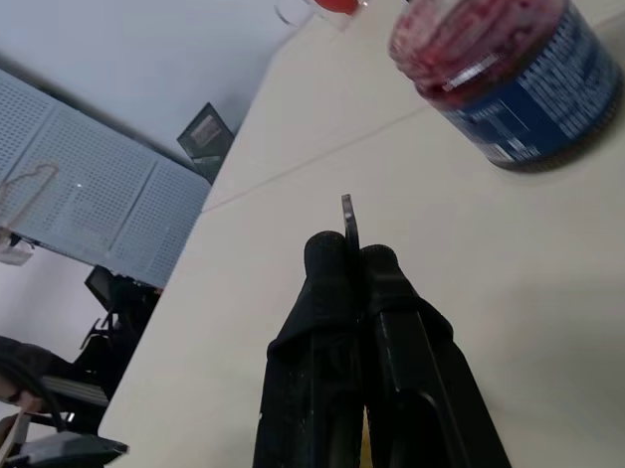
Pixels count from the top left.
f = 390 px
Prompt: Depth reading at pixel <607, 66>? A rough figure will do.
Response: 16 cm

Prompt: Next: depth of pixel <406, 122> minus depth of pixel <614, 425>. A rough figure will do.
Response: 18 cm

Prompt: Relative to the camera, is pixel <46, 118> nearer than pixel <612, 449>?
Response: no

Prompt: So how far away from us is pixel <603, 152> in this picture? A rough figure will do.
Response: 15 cm

Prompt: How far from pixel <46, 118> is pixel <603, 152>? A rough figure will do.
Response: 158 cm

